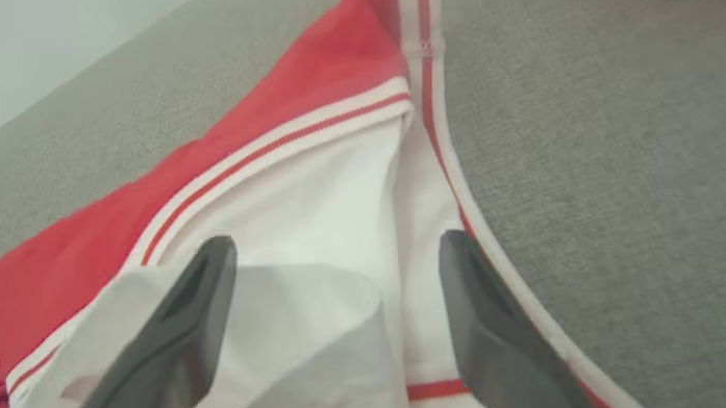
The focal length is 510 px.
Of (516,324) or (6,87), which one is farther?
(6,87)

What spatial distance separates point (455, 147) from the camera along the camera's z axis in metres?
0.161

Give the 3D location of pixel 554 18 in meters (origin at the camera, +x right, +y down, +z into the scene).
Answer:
(0.063, -0.062, 0.174)

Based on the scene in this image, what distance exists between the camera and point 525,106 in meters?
0.159

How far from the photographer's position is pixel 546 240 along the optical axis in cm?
13.1

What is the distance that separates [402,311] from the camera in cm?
12.8

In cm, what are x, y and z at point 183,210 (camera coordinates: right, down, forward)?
(-5.6, 0.2, 15.6)

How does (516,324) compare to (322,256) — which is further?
(322,256)

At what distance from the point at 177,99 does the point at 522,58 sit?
0.190m

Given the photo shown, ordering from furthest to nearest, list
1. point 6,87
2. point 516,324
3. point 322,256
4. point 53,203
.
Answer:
point 6,87
point 53,203
point 322,256
point 516,324

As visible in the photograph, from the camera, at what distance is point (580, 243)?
0.127m

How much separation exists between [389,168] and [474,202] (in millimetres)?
26

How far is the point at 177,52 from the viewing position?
33.1cm

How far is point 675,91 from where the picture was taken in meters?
0.139

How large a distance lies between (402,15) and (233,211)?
87mm

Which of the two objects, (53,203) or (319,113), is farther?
(53,203)

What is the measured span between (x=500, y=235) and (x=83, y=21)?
0.673m

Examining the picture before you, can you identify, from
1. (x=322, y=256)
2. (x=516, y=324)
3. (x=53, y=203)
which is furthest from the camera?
(x=53, y=203)

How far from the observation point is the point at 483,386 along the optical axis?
82 millimetres

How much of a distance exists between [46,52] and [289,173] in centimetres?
68.0

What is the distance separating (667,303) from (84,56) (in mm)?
737

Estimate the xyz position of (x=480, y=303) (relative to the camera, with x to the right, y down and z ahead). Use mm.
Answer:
(19, 17, 87)

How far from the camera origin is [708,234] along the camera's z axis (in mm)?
116
